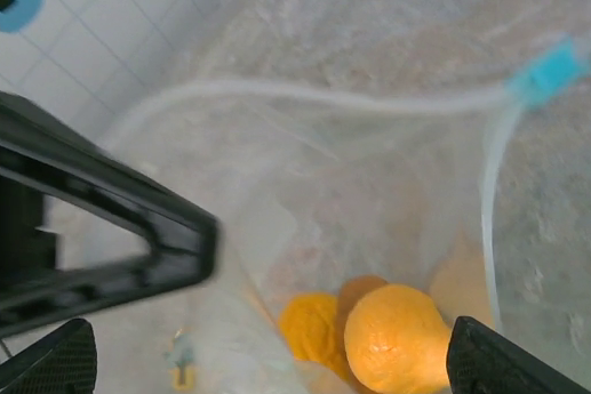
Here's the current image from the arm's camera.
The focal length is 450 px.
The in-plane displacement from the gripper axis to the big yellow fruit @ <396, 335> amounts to 7.1 cm right and 11.3 cm down.
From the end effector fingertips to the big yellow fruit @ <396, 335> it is 17.5 cm.
